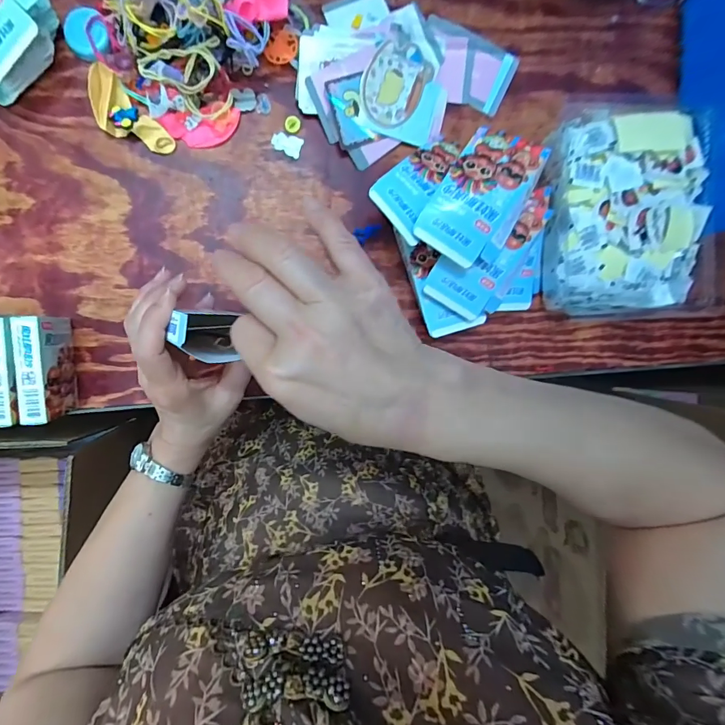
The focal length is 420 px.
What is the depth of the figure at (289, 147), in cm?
42.3
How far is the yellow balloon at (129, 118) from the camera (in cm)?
40.7
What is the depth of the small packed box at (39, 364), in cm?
38.6
